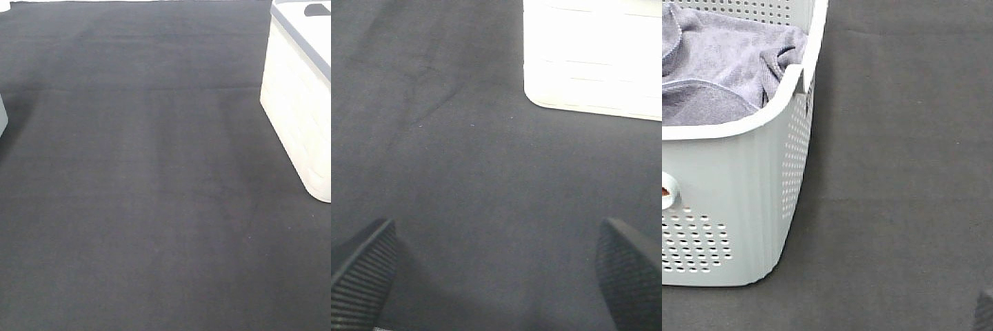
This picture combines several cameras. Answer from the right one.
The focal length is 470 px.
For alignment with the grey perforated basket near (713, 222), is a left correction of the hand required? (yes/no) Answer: yes
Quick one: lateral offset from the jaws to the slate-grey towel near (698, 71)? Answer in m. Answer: left 0.089 metres
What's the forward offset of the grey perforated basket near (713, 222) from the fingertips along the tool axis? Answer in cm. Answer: 20.4 centimetres
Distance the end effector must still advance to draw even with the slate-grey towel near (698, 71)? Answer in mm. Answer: 426 millimetres
